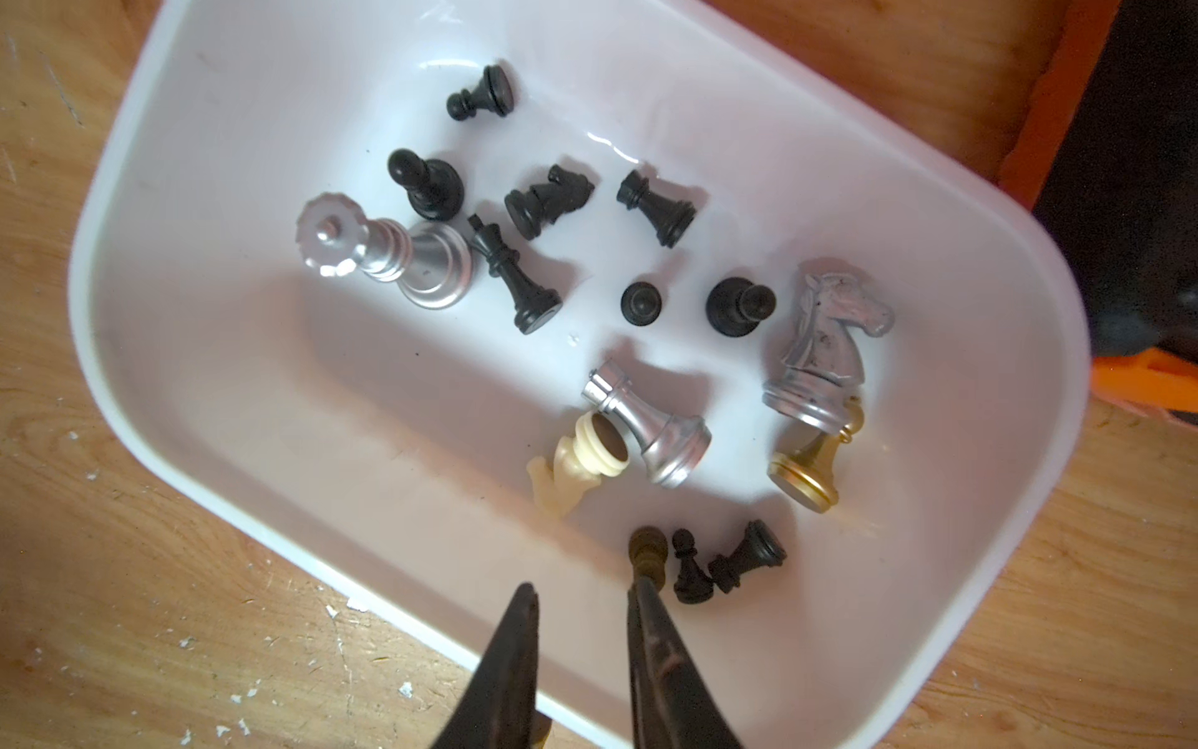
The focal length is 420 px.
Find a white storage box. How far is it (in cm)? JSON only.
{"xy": [310, 414], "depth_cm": 16.2}
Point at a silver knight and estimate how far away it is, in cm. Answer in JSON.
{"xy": [826, 343], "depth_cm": 14.5}
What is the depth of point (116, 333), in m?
0.116
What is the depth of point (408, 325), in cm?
17.3
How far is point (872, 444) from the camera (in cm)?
15.6
